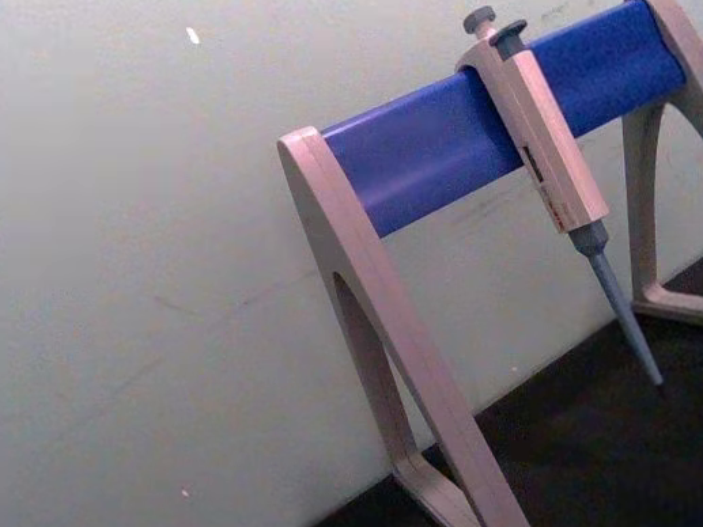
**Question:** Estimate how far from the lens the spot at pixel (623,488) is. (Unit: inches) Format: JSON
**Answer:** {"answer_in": 10}

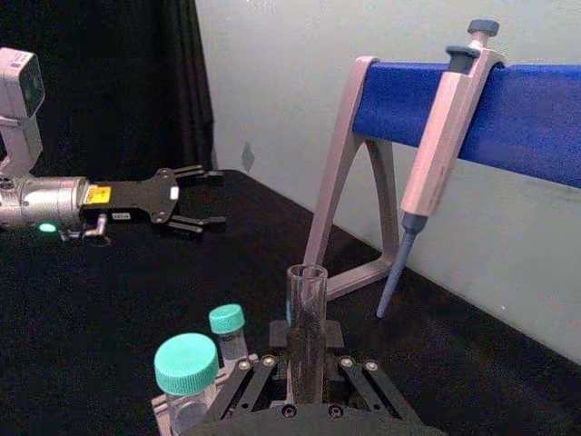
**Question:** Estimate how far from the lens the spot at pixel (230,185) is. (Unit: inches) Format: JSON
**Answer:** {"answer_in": 32}

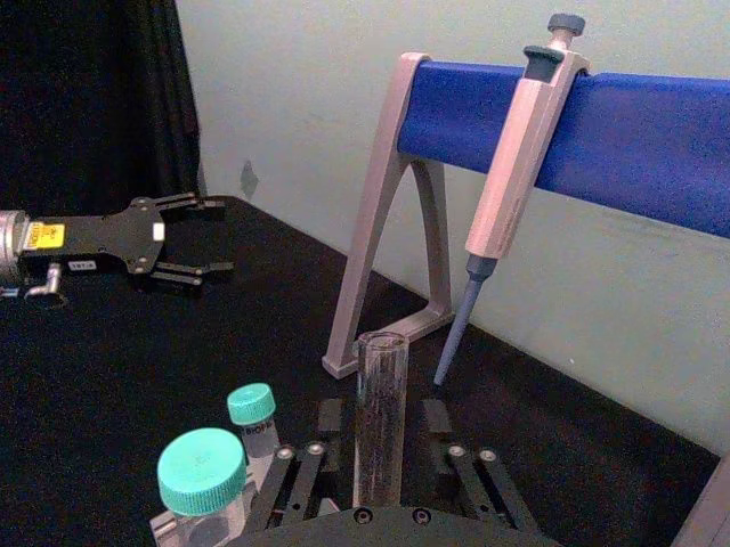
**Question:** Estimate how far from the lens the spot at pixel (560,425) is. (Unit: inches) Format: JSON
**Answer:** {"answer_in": 15}

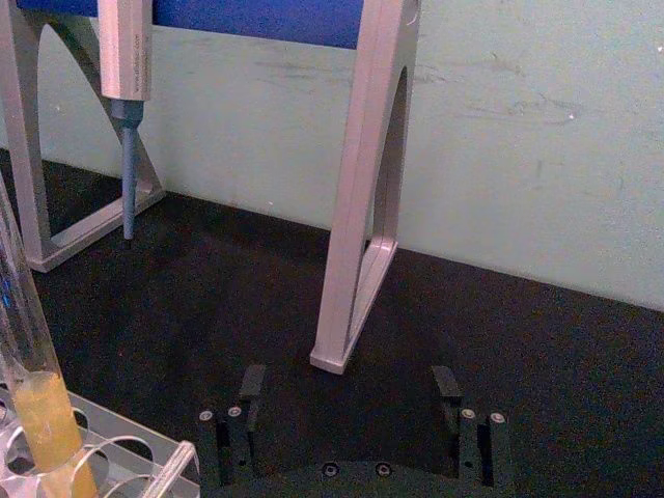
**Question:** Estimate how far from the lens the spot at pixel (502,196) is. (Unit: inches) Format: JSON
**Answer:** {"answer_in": 14}

